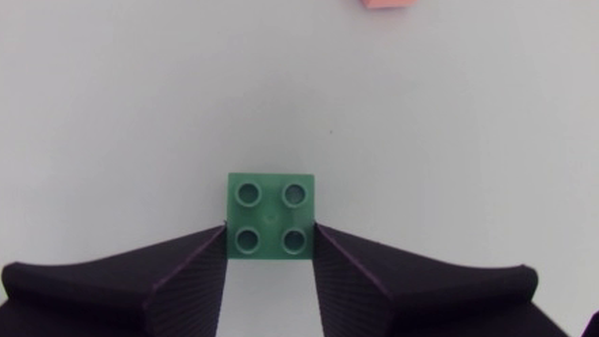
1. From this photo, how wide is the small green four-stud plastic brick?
roughly 3.0 cm
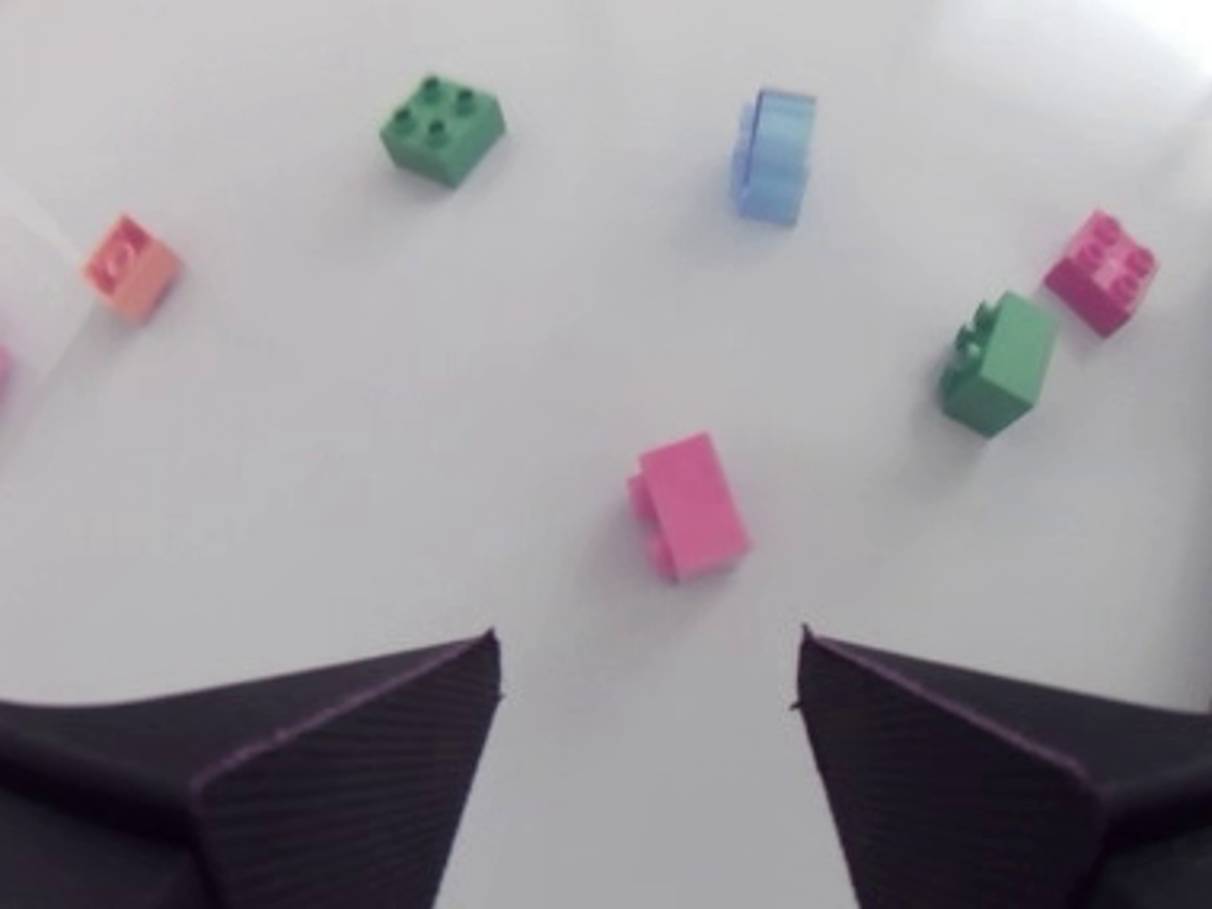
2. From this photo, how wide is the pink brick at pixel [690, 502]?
roughly 2.3 cm
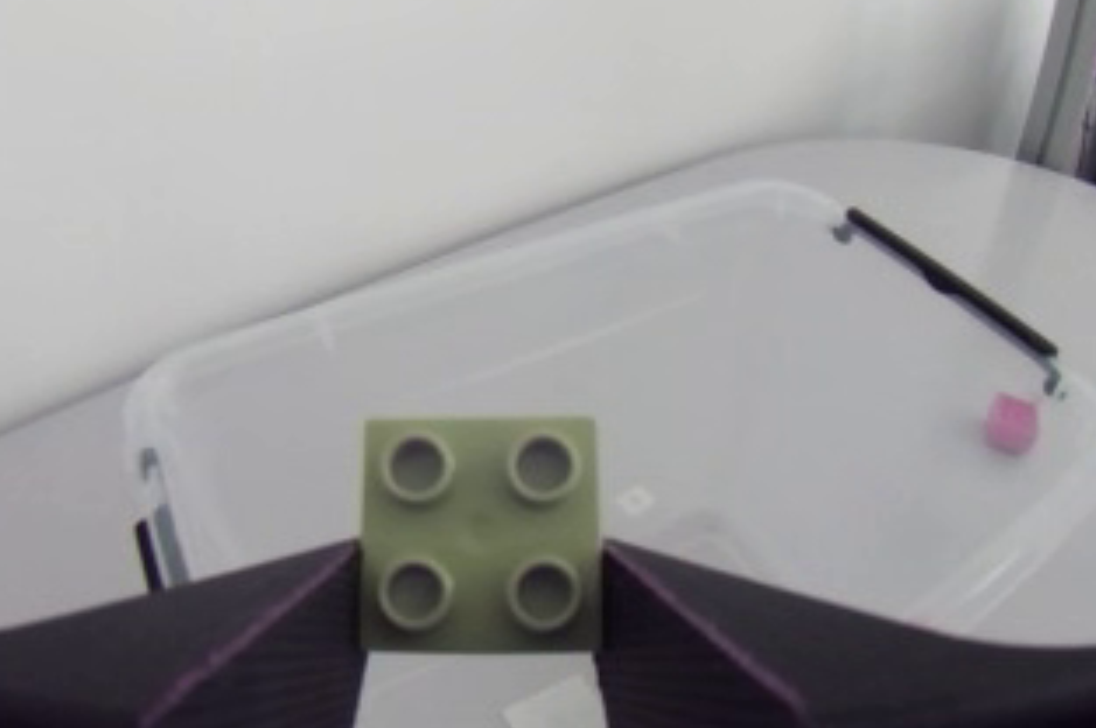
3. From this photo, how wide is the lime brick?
roughly 3.0 cm
